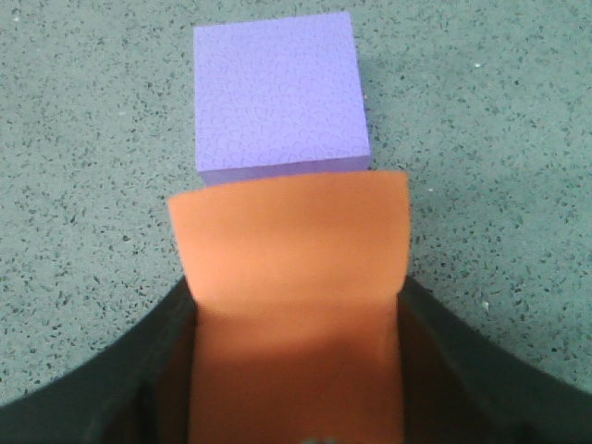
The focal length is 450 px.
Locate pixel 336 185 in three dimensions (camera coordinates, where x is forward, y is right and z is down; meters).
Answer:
(0.103, 0.009, -0.004)

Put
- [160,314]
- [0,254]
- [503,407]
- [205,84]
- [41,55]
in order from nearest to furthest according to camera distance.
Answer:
[503,407], [160,314], [205,84], [0,254], [41,55]

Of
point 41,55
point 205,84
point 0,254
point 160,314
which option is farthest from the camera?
point 41,55

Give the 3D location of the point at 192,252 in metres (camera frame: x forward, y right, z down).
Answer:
(0.101, -0.023, 0.011)

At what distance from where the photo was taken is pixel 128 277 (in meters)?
0.205

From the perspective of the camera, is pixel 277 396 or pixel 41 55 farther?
pixel 41 55

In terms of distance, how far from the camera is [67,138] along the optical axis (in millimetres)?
231

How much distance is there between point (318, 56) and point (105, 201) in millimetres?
123

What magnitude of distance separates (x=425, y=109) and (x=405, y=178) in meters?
0.130

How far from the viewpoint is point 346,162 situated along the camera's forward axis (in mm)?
155

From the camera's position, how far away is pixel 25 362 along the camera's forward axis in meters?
0.195

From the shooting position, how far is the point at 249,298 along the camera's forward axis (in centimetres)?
10.2

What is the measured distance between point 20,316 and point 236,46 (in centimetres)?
15.0

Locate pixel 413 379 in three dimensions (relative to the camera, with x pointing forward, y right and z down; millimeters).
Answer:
(94, 24, 37)

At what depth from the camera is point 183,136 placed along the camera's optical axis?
0.227 meters

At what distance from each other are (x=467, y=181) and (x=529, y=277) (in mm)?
49

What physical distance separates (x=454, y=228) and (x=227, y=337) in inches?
5.29

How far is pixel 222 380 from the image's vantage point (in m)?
0.100

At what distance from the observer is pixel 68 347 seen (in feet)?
0.643

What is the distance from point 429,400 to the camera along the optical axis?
0.282 feet

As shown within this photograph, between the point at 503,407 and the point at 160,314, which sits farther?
the point at 160,314

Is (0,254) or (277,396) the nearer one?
(277,396)
